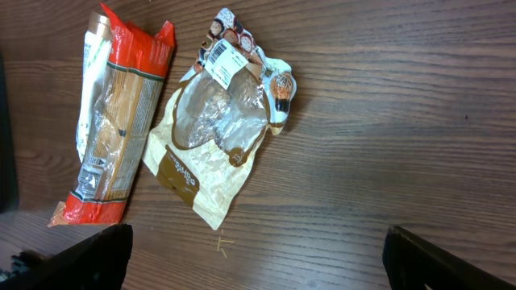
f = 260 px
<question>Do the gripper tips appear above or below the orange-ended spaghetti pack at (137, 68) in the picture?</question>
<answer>Below.</answer>
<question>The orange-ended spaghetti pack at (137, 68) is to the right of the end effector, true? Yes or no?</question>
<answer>No.</answer>
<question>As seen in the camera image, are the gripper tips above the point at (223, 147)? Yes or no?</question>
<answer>No.</answer>
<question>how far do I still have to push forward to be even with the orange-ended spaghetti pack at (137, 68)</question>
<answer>Around 24 centimeters.</answer>
